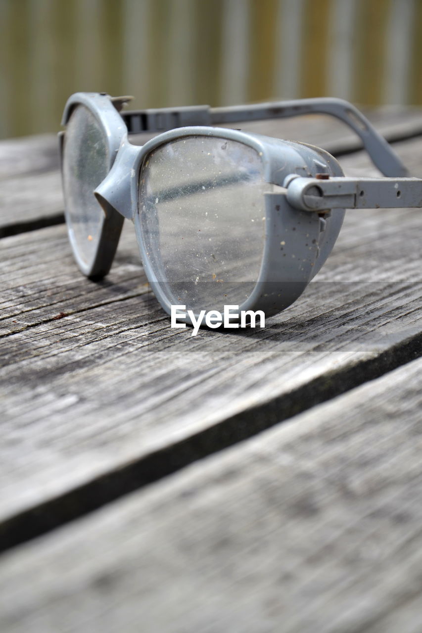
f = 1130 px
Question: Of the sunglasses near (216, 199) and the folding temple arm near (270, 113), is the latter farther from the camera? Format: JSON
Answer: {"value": true}

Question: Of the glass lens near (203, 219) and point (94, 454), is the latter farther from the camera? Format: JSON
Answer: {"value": false}

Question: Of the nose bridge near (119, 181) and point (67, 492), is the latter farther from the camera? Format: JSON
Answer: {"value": false}

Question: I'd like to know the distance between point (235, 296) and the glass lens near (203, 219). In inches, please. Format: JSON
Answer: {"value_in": 1}

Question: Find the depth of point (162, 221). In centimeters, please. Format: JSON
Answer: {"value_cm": 37}

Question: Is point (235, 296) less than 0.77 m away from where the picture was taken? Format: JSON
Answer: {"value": true}

